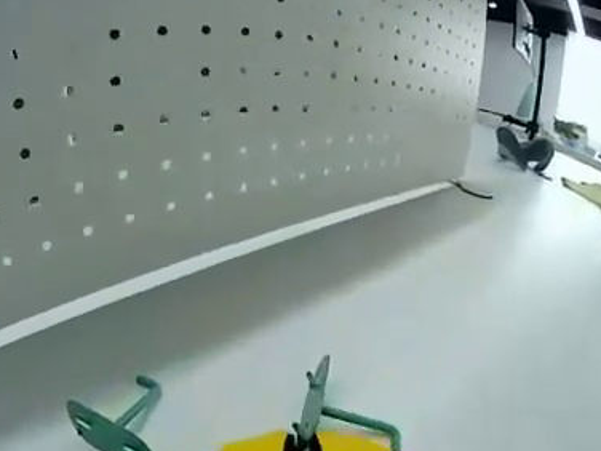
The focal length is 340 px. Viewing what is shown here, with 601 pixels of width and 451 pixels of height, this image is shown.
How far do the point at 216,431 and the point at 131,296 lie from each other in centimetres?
11.0

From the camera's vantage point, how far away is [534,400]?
12.8 cm

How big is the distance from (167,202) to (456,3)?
37.7 centimetres

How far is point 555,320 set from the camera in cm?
18.7

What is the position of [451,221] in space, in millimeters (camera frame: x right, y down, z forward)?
(157, -8, 329)

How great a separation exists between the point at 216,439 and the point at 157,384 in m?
0.039

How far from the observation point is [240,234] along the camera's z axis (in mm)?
236

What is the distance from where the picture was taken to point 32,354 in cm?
13.4

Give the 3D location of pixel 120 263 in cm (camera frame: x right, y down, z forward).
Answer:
(-10.7, 2.0, 18.1)

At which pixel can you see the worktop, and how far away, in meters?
[528,346], 0.165 meters

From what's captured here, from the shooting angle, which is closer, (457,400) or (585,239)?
(457,400)

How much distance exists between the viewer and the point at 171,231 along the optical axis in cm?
19.9

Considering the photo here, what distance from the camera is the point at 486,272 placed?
241 mm

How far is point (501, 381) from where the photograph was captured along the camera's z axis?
0.142 m

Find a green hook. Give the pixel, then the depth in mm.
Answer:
(315, 397), 123 mm

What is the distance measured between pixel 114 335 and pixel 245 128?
0.146m

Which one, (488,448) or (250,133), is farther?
(250,133)

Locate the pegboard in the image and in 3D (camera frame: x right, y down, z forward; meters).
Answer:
(143, 90), at (-0.082, -0.074, 0.155)

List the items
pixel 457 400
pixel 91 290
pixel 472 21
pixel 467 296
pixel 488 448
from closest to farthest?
pixel 488 448 → pixel 457 400 → pixel 91 290 → pixel 467 296 → pixel 472 21

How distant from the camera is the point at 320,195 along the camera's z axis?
276 mm
